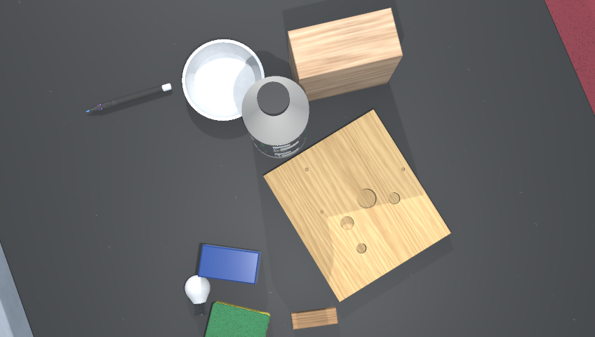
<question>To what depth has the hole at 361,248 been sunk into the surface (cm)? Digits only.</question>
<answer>1.5</answer>
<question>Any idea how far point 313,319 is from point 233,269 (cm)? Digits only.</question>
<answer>11.0</answer>
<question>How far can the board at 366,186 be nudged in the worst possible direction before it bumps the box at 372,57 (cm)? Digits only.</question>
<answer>2.9</answer>
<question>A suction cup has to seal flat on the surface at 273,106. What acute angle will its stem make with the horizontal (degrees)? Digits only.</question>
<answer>90</answer>
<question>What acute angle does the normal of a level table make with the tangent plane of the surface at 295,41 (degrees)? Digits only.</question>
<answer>90</answer>
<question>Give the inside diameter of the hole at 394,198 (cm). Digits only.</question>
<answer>1.4</answer>
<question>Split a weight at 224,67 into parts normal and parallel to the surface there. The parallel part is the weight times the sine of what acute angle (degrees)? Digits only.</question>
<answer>0</answer>
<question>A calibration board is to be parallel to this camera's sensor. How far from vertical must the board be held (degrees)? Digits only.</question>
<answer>85</answer>
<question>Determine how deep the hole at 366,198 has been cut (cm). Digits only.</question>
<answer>1.3</answer>
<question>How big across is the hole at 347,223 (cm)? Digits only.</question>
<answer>1.6</answer>
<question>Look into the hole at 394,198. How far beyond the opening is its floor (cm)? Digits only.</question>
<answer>0.9</answer>
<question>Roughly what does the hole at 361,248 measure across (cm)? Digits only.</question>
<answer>1.2</answer>
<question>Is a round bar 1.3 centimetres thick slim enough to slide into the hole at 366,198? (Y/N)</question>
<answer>Y.</answer>
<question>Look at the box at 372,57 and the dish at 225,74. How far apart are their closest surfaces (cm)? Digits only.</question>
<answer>3.2</answer>
